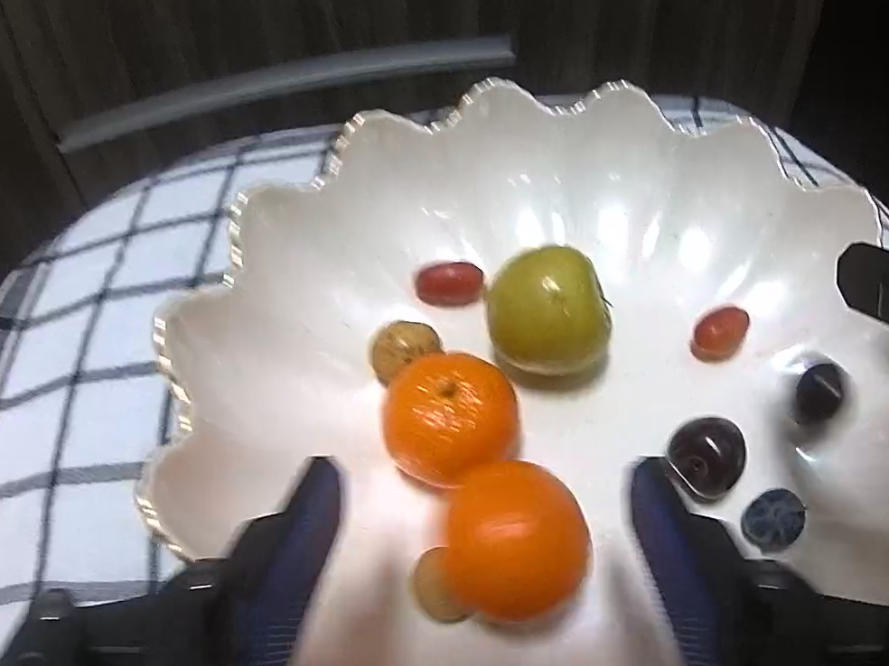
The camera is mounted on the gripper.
1. How long would a straight line from the dark cherry-like fruit at (705, 449) to the green apple at (548, 323) be in inches? Return JSON.
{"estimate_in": 3}
2. Estimate how far from the lens the green apple at (548, 323) is. Answer in inches. Return JSON.
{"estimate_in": 7}
3. Is the breadth of the green apple at (548, 323) smaller than 1 in? Return JSON.
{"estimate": false}
